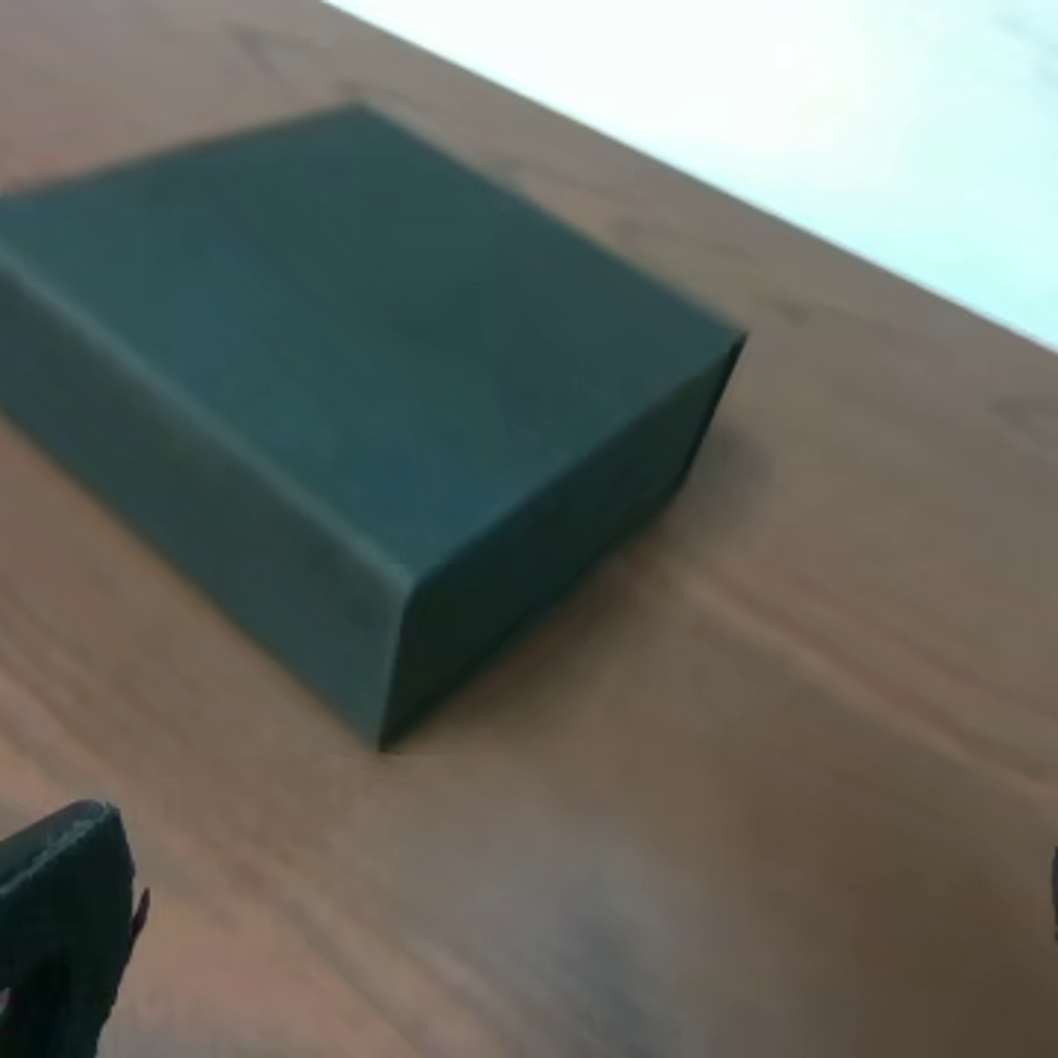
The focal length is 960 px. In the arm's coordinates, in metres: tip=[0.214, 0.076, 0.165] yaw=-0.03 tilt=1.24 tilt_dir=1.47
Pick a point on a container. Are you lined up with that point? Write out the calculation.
Container: pixel (339, 368)
Going straight down, the gripper lands: below the image
Gap right in the image ≈ -0.056 m
Gap up in the image ≈ 0.190 m
Image right, in the arm's axes = (cos(yaw), sin(yaw)) = (cos(-0.03), sin(-0.03)) = (1.000, -0.030)
Image up, in the arm's axes = (-sin(yaw), cos(yaw)) = (0.030, 1.000)
Move = gap right × image right + gap up × image up = -0.056 × (1.000, -0.030) + 0.190 × (0.030, 1.000) = (-0.050, 0.192) m
Target = tip + move = (0.214, 0.076) + (-0.050, 0.192) = (0.164, 0.268) m
Length of the move = √((-0.050)² + 0.192²) = 0.198 m
Lined up (within 0.02 m)? 0.198 ≥ 0.02, so no
